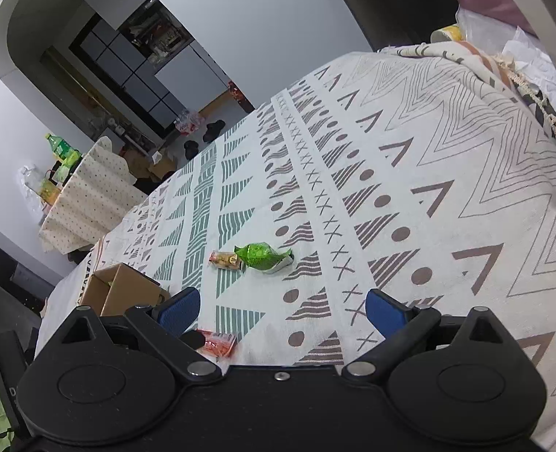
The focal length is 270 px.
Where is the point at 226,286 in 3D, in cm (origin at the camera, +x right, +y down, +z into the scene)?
(-6.5, 7.6, 33.0)

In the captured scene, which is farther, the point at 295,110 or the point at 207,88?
the point at 207,88

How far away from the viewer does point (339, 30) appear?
1.19 m

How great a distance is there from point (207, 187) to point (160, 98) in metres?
3.09

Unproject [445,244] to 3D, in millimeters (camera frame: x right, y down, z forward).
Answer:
(136, 15, 191)

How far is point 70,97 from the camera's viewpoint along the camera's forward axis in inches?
92.29

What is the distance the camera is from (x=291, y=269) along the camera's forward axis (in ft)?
0.93

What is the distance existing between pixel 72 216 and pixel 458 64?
4.072ft

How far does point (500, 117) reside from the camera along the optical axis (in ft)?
0.60

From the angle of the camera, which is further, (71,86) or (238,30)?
(71,86)

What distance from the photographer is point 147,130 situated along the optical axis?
3.12 metres

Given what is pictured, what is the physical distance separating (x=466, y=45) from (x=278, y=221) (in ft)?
1.16

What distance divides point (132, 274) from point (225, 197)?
20.7 centimetres

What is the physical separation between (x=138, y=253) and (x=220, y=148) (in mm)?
322

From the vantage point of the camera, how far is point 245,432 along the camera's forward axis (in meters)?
0.04

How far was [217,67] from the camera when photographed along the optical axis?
2307mm

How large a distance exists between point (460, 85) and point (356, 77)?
0.22 metres

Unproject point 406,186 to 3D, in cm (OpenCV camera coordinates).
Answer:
(12.8, -3.9, 25.0)

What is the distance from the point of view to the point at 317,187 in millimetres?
337

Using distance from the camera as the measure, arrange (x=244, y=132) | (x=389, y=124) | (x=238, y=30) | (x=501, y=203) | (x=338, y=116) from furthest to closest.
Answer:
(x=238, y=30)
(x=244, y=132)
(x=338, y=116)
(x=389, y=124)
(x=501, y=203)

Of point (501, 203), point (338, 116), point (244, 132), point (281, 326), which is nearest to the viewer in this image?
point (501, 203)

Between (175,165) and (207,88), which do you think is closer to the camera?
(175,165)

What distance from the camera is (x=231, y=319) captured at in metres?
0.29
